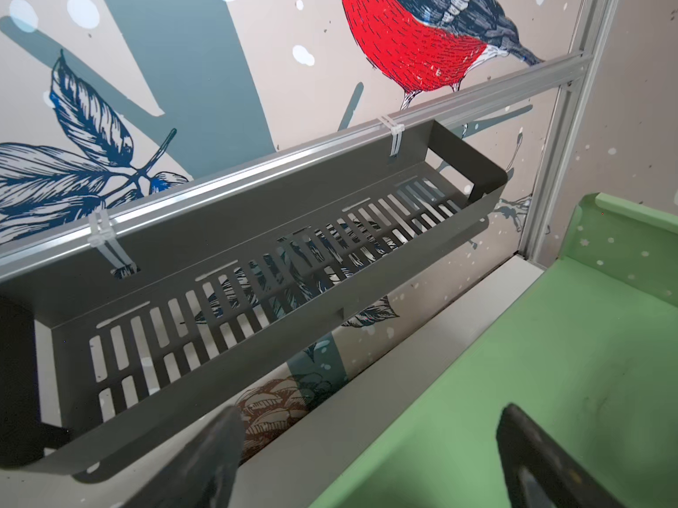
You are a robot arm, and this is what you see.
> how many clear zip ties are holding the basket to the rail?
there are two spots where clear ties hold it to the rail.
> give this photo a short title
empty slotted basket by a bird mural
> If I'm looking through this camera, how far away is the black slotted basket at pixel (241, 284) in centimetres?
28.4 cm
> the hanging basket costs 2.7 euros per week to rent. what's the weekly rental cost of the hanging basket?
it costs 2.7 euros per week.
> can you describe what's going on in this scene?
a long dark grey basket with a slotted bottom hangs from a metal rail, and it looks empty. behind it is a wall decorated with a red-breasted bird and dark blue leaves. a light green surface with a raised edge sits at the lower right, and two dark gripper fingers poke in from the bottom.
